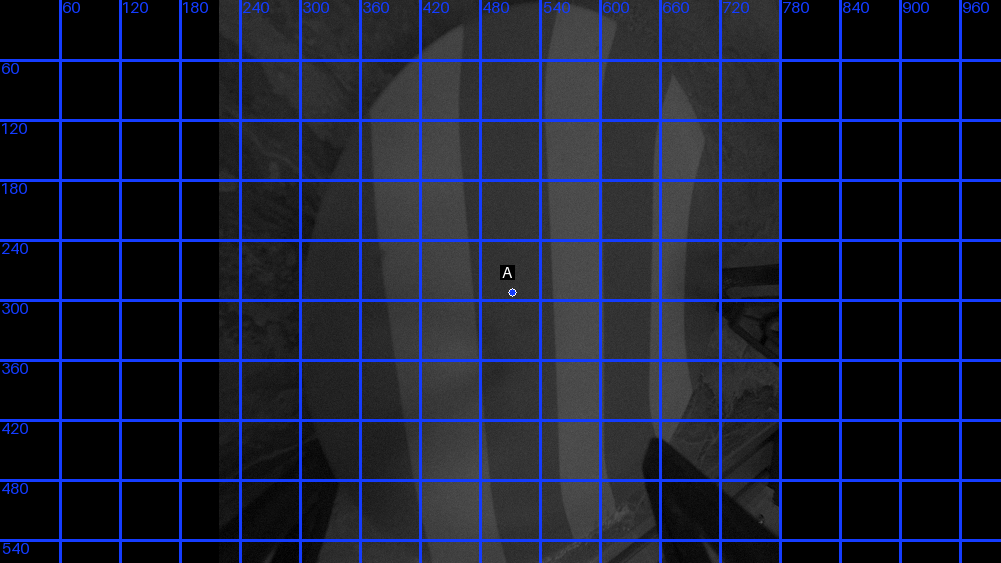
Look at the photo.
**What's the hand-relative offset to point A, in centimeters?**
right: 0.9 centimetres, then up: 3.2 centimetres, then forward: 3.8 centimetres

